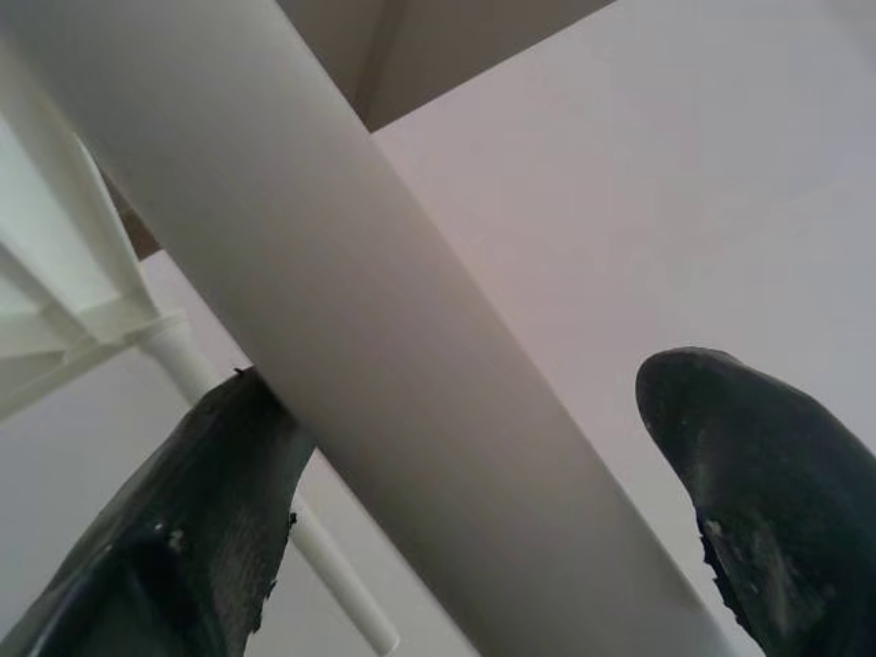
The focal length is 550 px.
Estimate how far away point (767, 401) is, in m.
0.071
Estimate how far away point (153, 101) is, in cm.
6.7
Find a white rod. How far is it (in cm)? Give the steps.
Position in the image: (205, 106)
Opposite edges: (277, 392), (456, 260)
Span in the image = √((456 − 277)² + (392 − 260)²) = 222 px
Actual span ≈ 2.9 cm
Distance = focal length × actual span / span in the image = 550 × 2.9 / 222 = 7.2 cm
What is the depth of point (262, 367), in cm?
7.2
